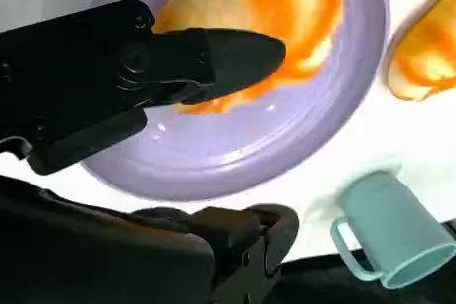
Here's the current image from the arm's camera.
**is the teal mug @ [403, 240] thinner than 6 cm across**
No.

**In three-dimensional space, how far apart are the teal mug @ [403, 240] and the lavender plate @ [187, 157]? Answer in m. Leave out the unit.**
0.228

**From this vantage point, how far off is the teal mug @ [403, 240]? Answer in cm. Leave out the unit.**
36.6

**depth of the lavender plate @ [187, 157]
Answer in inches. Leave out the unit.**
10.9

